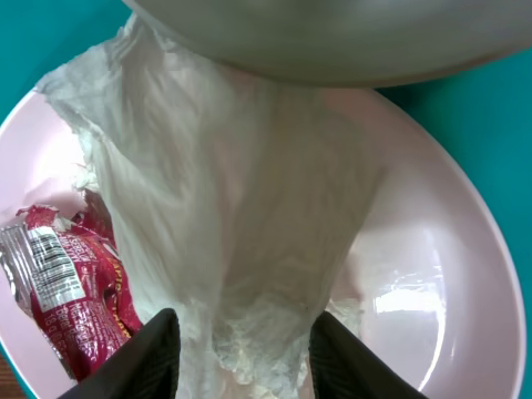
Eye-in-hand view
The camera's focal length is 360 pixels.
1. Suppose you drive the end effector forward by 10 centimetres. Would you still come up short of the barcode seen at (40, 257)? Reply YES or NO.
NO.
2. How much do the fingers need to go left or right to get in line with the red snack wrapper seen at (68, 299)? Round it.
Left by 7 centimetres.
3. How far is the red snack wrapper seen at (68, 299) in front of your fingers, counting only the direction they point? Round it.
~4 centimetres.
